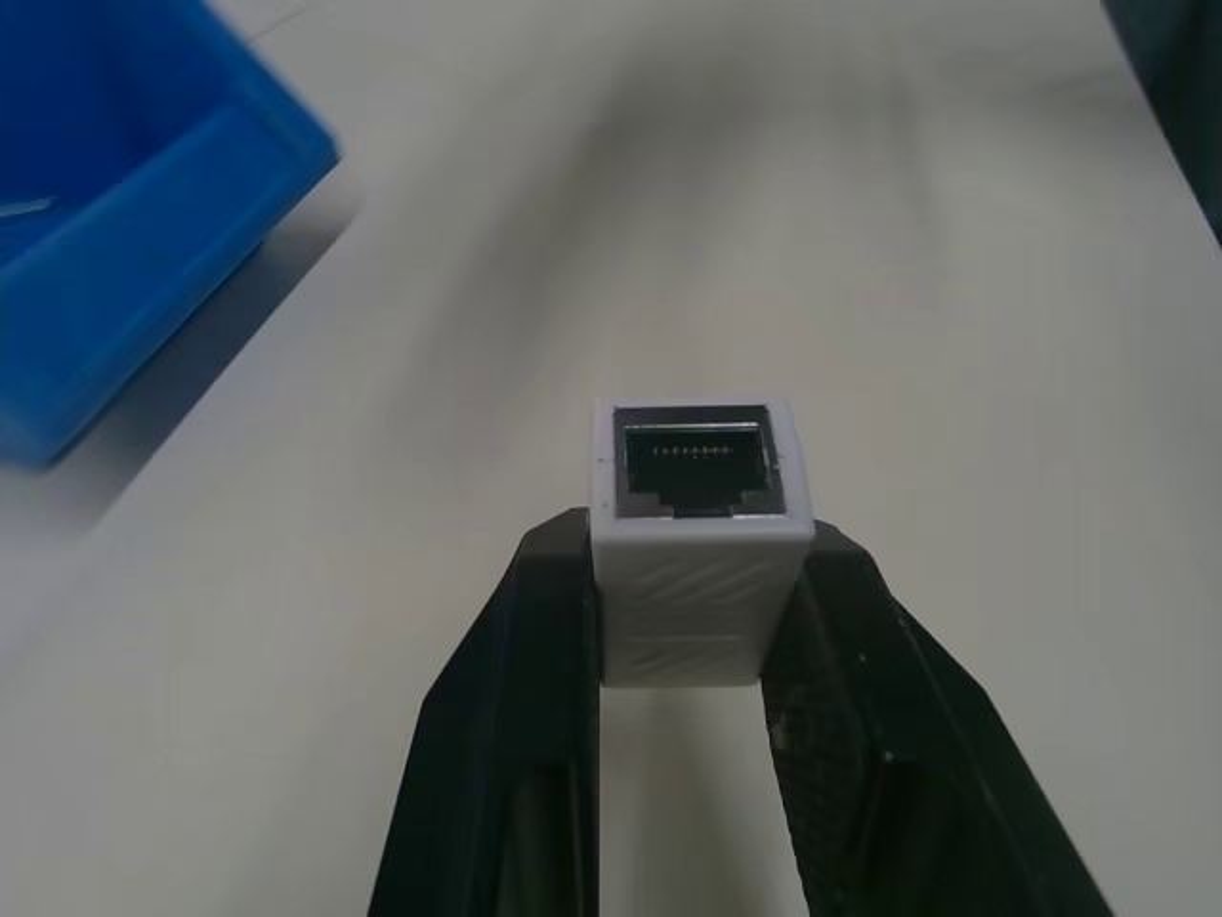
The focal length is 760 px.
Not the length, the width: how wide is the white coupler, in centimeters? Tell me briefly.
About 2.1 cm across.
